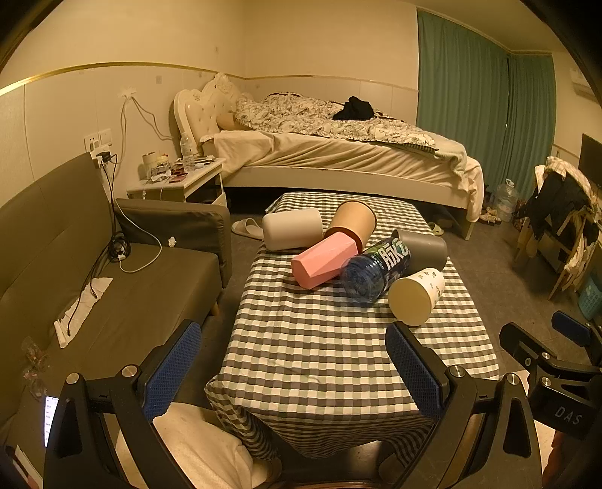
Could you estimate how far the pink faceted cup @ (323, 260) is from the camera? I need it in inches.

13.3 in

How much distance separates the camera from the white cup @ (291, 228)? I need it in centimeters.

40.0 cm

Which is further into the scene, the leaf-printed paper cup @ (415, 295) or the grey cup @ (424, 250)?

the grey cup

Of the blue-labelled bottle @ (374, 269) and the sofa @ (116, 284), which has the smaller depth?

the blue-labelled bottle

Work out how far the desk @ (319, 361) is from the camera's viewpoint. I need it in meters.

0.259 m

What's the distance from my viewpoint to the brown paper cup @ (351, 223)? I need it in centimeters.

38.0 cm

